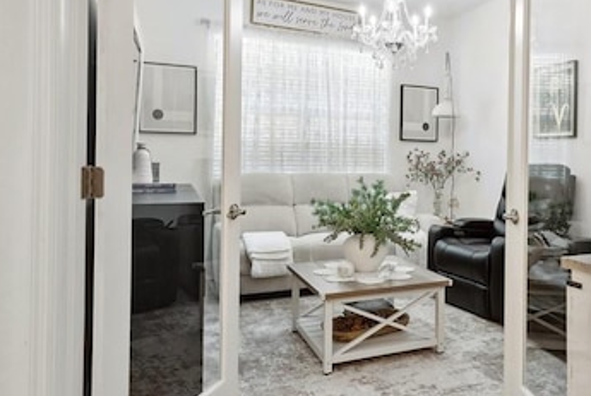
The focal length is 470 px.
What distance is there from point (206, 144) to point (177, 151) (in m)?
0.15

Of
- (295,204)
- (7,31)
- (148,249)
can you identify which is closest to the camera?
(7,31)

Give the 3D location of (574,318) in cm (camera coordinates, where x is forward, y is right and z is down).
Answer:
(161, 105, 46)

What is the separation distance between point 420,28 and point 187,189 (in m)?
2.63

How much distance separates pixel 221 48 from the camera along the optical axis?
210 cm

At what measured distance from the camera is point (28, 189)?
143 centimetres

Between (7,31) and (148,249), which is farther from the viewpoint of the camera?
(148,249)

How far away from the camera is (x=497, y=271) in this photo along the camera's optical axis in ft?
10.7

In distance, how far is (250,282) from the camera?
4163mm

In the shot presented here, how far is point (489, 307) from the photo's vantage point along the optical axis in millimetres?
3355

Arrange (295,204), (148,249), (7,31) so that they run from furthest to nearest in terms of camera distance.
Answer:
1. (295,204)
2. (148,249)
3. (7,31)

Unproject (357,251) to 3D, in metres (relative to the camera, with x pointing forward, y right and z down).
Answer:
(2.98, 0.41, 0.34)

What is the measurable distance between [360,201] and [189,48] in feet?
4.85

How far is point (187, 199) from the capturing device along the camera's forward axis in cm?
200

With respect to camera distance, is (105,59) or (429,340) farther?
(429,340)

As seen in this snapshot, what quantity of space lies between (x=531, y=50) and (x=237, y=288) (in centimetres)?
163

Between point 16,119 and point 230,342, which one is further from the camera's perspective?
point 230,342

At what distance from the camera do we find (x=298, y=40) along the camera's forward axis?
508 centimetres

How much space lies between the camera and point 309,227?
15.6ft

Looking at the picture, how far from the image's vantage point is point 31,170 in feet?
4.66

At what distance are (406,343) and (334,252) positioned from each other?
1567mm

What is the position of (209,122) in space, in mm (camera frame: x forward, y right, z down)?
(2121, -342, -326)

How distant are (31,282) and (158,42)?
96 centimetres
